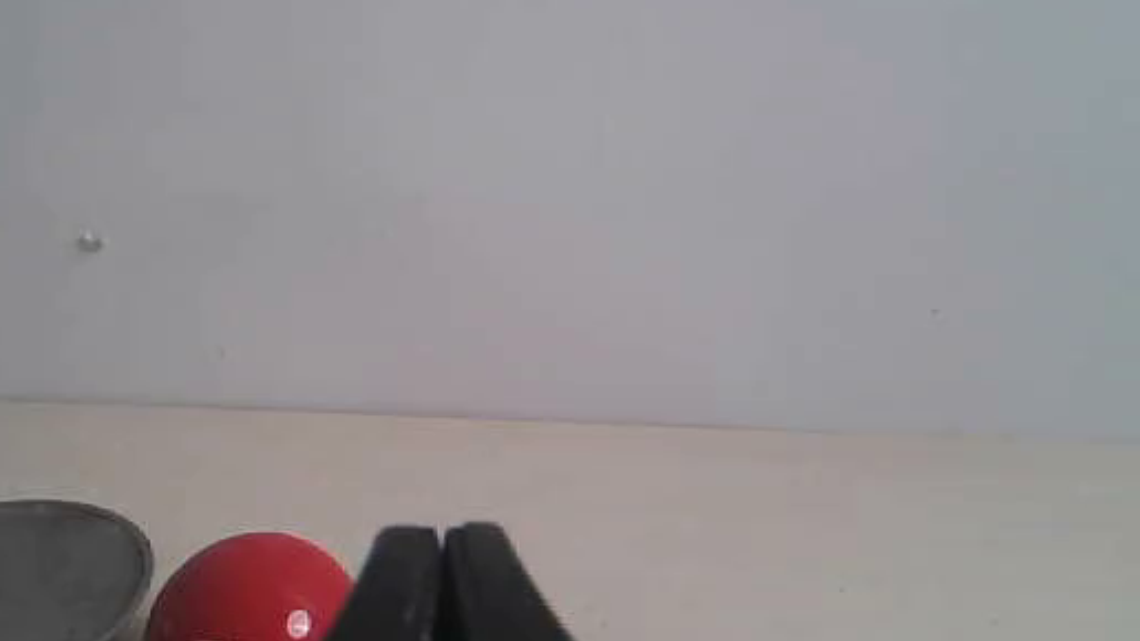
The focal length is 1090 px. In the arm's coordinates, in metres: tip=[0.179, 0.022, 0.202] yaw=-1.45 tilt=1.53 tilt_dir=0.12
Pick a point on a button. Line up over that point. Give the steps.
Button: at (246, 617)
Where the gripper would land: below the picture
Gap right in the picture ~ -0.087 m
Gap up in the picture ~ 0.261 m
Picture right, in the arm's axes = (cos(yaw), sin(yaw)) = (cos(-1.45), sin(-1.45)) = (0.121, -0.993)
Picture up, in the arm's axes = (-sin(yaw), cos(yaw)) = (0.993, 0.121)
Move = gap right * picture right + gap up * picture up = -0.087 * (0.121, -0.993) + 0.261 * (0.993, 0.121) = (0.249, 0.118) m
New position = tip + move = (0.179, 0.022) + (0.249, 0.118) = (0.428, 0.140) m
Length of the move = sqrt(0.249**2 + 0.118**2) = 0.276 m
Already lined up (within 0.02 m)? 0.276 >= 0.02, so no
